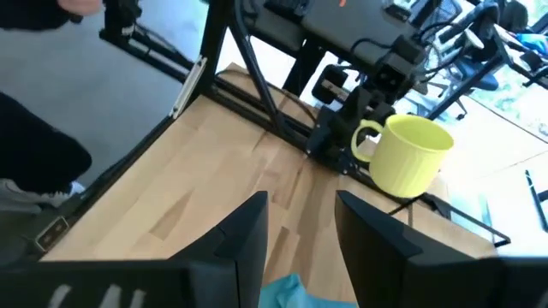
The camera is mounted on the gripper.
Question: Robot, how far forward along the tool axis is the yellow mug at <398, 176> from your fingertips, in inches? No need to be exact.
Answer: Looks like 9 inches.

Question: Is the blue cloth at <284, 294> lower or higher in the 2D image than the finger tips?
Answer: In the 2D image, the blue cloth at <284, 294> appears lower than the finger tips.

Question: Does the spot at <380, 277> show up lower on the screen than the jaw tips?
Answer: Yes.

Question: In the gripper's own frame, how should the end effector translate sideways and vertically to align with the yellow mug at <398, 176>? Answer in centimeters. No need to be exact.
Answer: Move 15 centimeters right and 10 centimeters down.

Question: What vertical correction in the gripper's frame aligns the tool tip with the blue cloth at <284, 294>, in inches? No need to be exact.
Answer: Go 14 inches down.

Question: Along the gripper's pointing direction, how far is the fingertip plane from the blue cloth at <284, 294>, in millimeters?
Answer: Roughly 270 millimeters ahead of the tips.

